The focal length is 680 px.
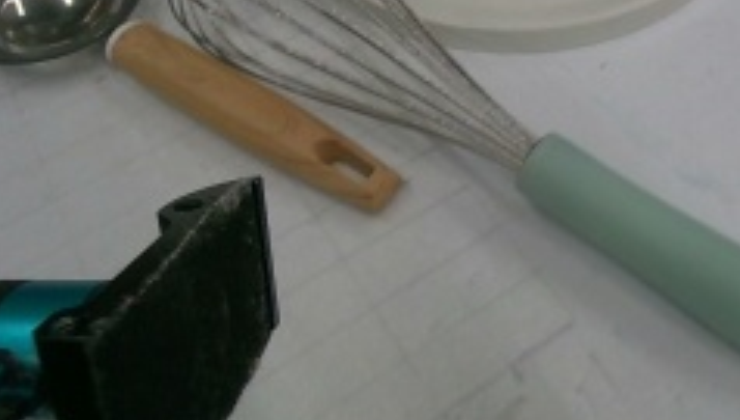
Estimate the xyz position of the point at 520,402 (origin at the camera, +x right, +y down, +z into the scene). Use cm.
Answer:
(4.3, 5.4, 18.9)

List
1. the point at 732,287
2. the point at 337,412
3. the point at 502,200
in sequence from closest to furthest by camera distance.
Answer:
the point at 732,287, the point at 337,412, the point at 502,200

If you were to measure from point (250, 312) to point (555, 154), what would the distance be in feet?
0.429

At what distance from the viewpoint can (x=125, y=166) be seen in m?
0.255

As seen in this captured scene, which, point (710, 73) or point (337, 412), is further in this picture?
point (710, 73)

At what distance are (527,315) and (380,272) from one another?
0.048m

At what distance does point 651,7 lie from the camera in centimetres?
24.1

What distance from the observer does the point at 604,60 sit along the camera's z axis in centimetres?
24.3

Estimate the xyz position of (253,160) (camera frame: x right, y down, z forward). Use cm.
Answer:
(-3.9, -1.8, 24.7)

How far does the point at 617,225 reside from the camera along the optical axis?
18.9 cm

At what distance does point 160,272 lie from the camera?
0.243 feet

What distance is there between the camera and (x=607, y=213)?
19.0 centimetres

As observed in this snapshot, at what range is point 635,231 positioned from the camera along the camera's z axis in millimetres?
186

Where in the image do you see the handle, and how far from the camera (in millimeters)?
[694, 269], 178 millimeters

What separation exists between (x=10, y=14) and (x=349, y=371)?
20.3 centimetres

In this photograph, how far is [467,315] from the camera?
0.204 metres

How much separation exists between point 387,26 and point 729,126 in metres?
0.134

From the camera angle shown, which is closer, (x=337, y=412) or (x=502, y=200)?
(x=337, y=412)
